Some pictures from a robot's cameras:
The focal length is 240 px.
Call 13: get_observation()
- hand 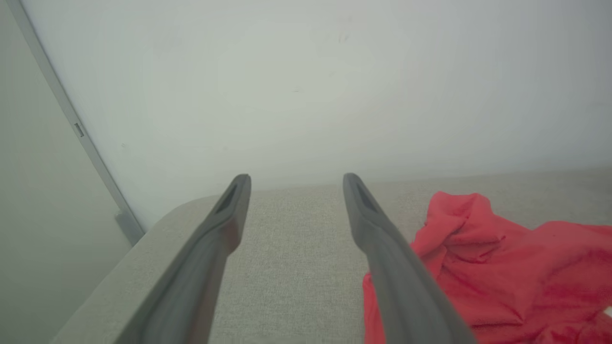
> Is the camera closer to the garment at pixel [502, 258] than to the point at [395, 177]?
Yep
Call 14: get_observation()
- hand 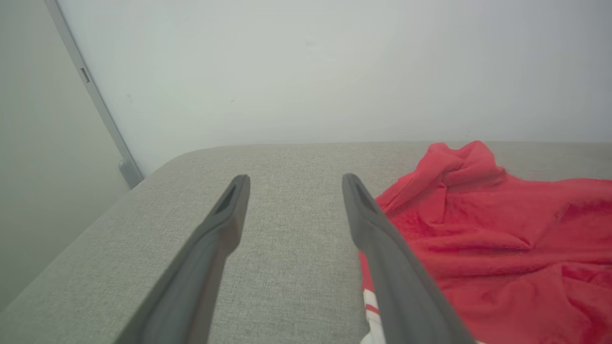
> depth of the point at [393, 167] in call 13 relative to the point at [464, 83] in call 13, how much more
The point at [393, 167] in call 13 is farther by 0.102 m.
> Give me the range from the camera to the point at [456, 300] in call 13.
About 0.205 m from the camera.
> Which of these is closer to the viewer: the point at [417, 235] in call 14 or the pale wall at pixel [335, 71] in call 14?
The point at [417, 235] in call 14 is in front.
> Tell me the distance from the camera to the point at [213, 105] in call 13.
Approximately 0.562 m.
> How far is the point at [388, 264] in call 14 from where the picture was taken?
The depth is 0.067 m.
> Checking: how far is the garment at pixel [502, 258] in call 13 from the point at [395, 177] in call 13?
Looks like 0.391 m.
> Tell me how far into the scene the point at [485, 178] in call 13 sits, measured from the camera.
Depth: 0.396 m.
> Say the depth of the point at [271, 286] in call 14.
0.202 m, roughly.
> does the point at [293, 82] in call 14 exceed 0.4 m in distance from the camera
Yep
